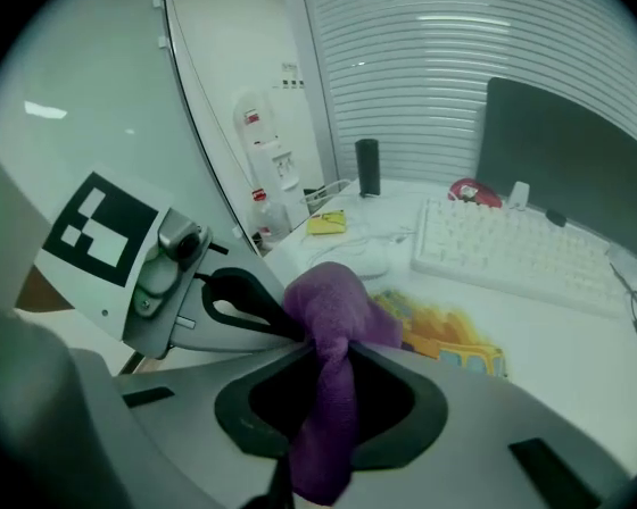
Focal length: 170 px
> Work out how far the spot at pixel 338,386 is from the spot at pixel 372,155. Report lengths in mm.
353 mm
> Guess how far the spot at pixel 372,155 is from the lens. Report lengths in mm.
294 mm
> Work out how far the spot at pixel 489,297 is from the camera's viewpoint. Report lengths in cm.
13.5 cm
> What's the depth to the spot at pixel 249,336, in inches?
4.7 in
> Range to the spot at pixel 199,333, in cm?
10.0 cm
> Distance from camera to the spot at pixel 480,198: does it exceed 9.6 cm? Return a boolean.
true
